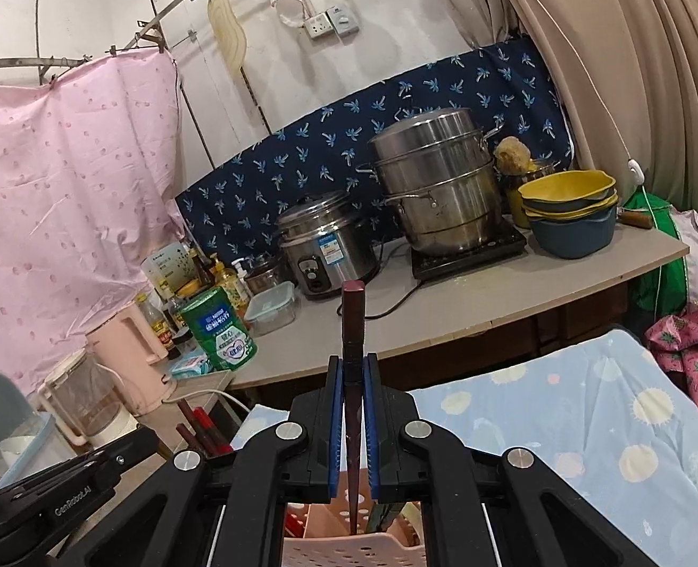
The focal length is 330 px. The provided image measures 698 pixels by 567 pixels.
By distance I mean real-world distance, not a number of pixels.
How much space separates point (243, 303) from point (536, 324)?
88.3cm

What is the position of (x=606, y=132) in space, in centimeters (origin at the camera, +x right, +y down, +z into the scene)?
(77.4, -45.8, 68.7)

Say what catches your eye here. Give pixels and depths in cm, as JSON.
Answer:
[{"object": "pink perforated utensil holder", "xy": [352, 560], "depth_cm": 19.2}, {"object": "dark red chopstick", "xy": [353, 320], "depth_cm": 10.3}]

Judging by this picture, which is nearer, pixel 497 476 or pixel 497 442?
pixel 497 476

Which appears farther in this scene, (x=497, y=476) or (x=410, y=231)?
(x=410, y=231)

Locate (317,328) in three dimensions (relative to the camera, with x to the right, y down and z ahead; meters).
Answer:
(-0.075, 0.109, 0.786)

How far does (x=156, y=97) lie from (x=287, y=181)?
2.213 feet

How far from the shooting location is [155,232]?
1080 mm

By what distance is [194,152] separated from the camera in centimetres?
119.3

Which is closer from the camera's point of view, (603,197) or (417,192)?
(603,197)

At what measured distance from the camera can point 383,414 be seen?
0.086 m

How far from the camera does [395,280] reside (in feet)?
2.829

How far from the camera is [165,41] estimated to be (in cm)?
96.8

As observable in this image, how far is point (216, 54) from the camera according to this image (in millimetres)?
1009

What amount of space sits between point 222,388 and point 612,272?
2.733 ft

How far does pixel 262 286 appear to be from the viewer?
1093 millimetres

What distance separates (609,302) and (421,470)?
2.607 feet

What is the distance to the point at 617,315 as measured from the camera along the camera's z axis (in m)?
0.604
